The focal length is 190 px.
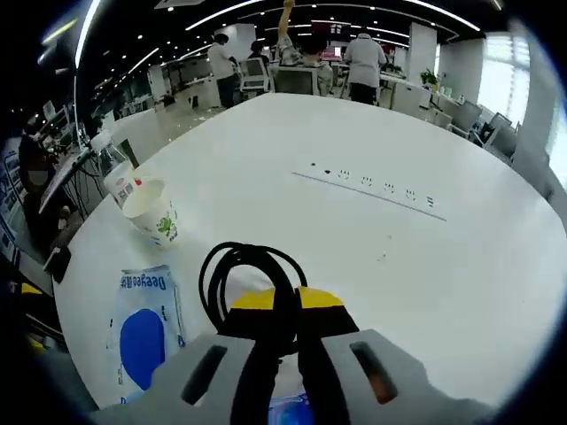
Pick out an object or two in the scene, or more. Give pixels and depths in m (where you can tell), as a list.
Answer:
- coiled black cable (240, 274)
- wipes pack (142, 332)
- white table (372, 133): 0.443 m

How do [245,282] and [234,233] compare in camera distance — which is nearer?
[245,282]

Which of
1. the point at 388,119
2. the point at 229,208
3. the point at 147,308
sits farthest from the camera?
the point at 388,119

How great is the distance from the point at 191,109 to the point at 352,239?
5.08 m

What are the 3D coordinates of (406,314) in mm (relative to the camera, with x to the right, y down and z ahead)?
(130, 114, 149)

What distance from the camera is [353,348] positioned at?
55 mm

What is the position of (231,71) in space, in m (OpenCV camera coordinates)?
(-0.950, -2.416, 2.511)

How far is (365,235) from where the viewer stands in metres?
0.23

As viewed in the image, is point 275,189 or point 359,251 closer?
point 359,251

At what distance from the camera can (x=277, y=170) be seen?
337 mm

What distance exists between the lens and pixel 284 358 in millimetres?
135

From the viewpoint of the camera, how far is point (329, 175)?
0.32m

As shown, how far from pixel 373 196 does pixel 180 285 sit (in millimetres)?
304

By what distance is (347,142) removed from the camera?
405mm

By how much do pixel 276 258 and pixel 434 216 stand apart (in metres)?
0.26

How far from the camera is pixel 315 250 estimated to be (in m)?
0.22

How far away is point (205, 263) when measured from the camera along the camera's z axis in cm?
20.2

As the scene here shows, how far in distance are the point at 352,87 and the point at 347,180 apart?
2296 millimetres
